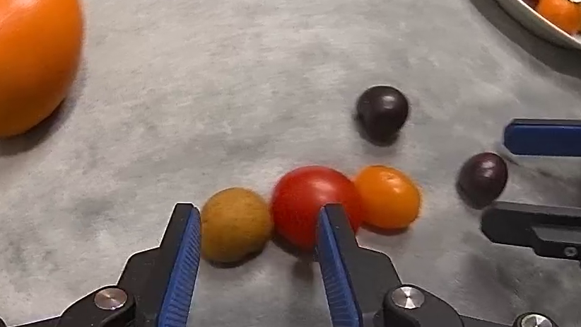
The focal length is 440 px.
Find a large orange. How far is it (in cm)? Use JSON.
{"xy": [8, 48], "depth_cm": 13.5}
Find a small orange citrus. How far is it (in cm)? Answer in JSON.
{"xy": [386, 197], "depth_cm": 15.5}
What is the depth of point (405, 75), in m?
0.223
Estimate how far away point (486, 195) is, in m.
0.168
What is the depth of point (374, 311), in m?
0.075
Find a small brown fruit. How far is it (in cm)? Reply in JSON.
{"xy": [234, 225], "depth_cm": 13.7}
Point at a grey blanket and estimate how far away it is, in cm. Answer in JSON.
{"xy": [56, 236], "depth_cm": 13.9}
